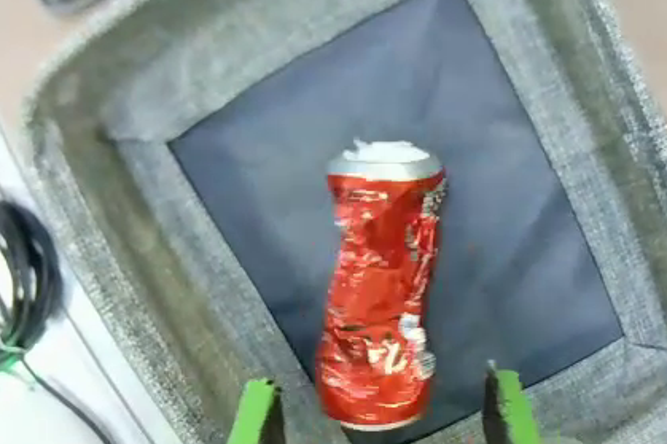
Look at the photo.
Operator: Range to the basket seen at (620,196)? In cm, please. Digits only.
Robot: 25.6
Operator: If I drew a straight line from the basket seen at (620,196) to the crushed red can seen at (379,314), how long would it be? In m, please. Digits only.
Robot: 0.128
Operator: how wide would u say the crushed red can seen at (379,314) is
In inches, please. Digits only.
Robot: 1.6
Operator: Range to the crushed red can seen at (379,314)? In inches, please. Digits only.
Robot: 9.2
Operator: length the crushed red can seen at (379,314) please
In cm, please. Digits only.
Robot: 12.3
